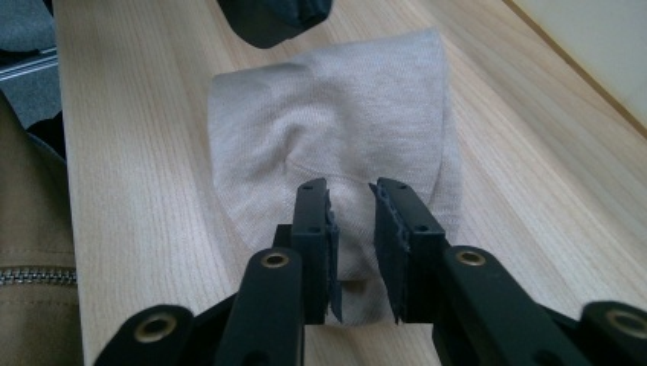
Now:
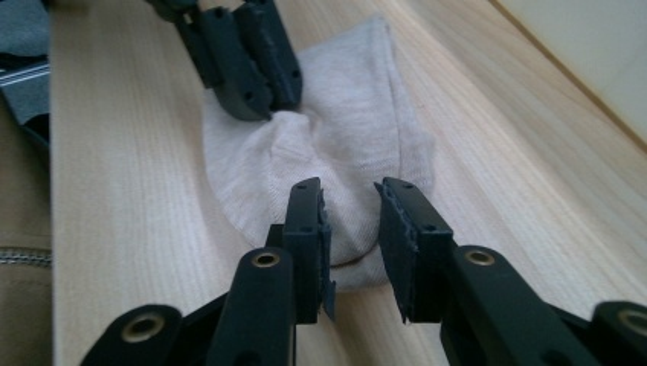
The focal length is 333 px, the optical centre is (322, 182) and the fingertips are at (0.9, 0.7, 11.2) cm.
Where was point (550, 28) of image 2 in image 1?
[572, 34]
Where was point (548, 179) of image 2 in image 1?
[574, 190]
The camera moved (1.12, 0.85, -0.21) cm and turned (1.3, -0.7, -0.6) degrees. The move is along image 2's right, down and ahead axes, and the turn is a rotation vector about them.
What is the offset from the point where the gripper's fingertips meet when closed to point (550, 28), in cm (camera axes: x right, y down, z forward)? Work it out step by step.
Same point in image 1: (572, 34)
Lens distortion: small
Without the rotation = (572, 34) rotated by (-1.3, 0.7, 0.6) degrees = (577, 44)
Shift in x = 577 - 550 = 27 px
Pixels from centre = 577 - 322 = 255 px
Depth = (focal length * move right - pixels from centre * move ahead) / shift = (333 * 1.12 - 255 * (-0.21)) / 27 = (372.96 - (-53.55)) / 27 = 426.51 / 27 = 15.8 cm
Right of the camera = (x - centre x) * depth / focal length = (550 - 322) * 15.8 / 333 = 10.8 cm
Down from the camera = (y - centre y) * depth / focal length = (28 - 182) * 15.8 / 333 = -7.3 cm
From the fingertips = (right, down, depth) - fingertips = (10.8, -7.3, 15.8) - (0.9, 0.7, 11.2) = (9.9, -8.0, 4.6) cm
Would closing now pinch that exact spot? no
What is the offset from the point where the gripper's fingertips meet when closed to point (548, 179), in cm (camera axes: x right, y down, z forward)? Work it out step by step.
Same point in image 1: (574, 190)
Lens distortion: small
Without the rotation = (574, 190) rotated by (-1.3, 0.7, 0.6) degrees = (581, 200)
Shift in x = 581 - 548 = 33 px
Pixels from centre = 581 - 322 = 259 px
Depth = (focal length * move right - pixels from centre * move ahead) / shift = (333 * 1.12 - 259 * (-0.21)) / 33 = (372.96 - (-54.39)) / 33 = 427.35 / 33 = 13.0 cm
Right of the camera = (x - centre x) * depth / focal length = (548 - 322) * 13.0 / 333 = 8.8 cm
Down from the camera = (y - centre y) * depth / focal length = (179 - 182) * 13.0 / 333 = -0.1 cm
From the fingertips = (right, down, depth) - fingertips = (8.8, -0.1, 13.0) - (0.9, 0.7, 11.2) = (7.9, -0.8, 1.8) cm
Would closing now pinch that exact spot? no
